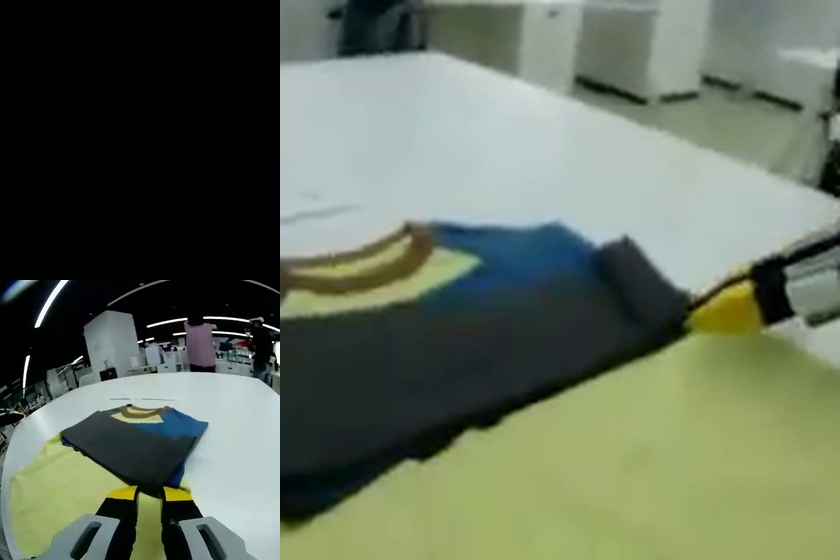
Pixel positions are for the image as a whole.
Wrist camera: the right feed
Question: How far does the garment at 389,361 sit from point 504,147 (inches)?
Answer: about 16.1in

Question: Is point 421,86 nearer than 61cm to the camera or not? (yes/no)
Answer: no

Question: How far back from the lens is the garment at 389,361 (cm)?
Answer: about 32.1cm

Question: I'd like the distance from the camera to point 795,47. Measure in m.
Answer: about 4.376m

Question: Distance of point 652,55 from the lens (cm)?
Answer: about 402.9cm

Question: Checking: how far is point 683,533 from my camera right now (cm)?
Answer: about 24.9cm

